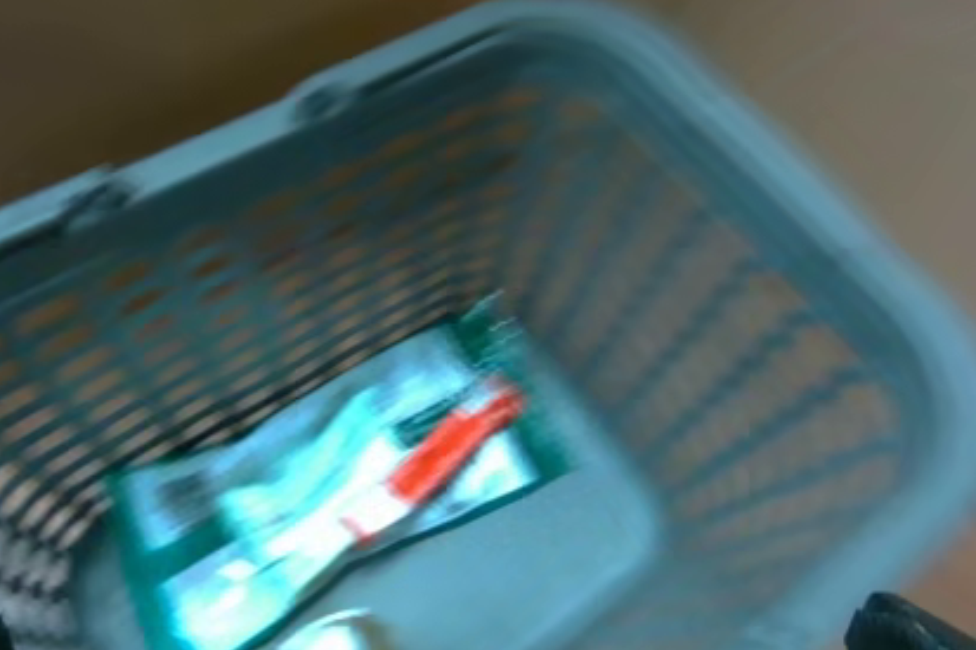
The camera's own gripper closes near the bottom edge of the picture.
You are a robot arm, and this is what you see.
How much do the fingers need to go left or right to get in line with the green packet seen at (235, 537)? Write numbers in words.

Left thirteen centimetres

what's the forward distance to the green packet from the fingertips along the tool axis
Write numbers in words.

Thirty centimetres

